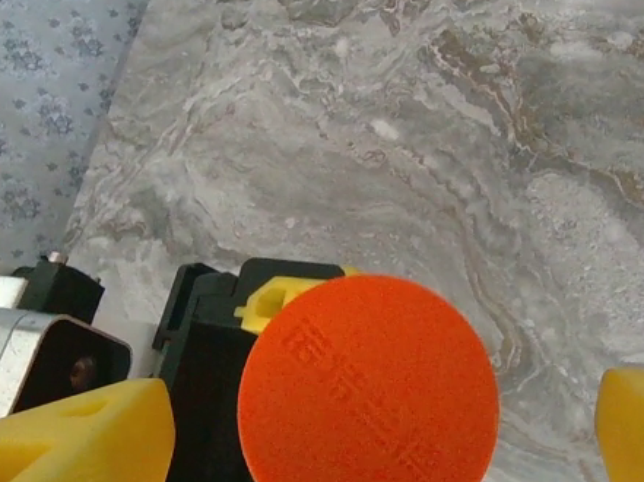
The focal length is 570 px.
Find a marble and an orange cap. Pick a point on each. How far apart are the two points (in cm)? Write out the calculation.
Marble: at (536, 89), depth ~ 40.8 cm
Orange cap: at (370, 393), depth ~ 10.3 cm
Offset in the image plane ~ 15.7 cm
Depth offset = 40.8 - 10.3 = 30.5 cm
Total distance = sqrt(offset in the image plane**2 + depth offset**2) = sqrt(15.7**2 + 30.5**2) = 34.3 cm
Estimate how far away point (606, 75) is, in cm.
38.3
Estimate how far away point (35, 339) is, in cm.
14.0
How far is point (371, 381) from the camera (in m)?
0.103
